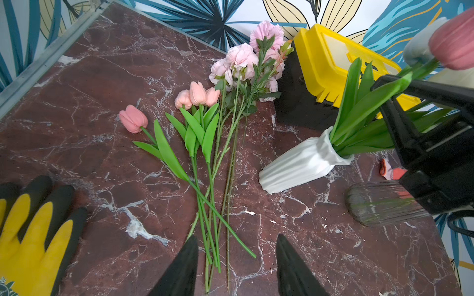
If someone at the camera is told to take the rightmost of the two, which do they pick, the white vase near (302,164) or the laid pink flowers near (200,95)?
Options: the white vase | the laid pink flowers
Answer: the white vase
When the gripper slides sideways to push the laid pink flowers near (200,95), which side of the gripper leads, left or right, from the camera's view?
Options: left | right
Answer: left
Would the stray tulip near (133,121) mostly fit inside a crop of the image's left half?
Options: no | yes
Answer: yes
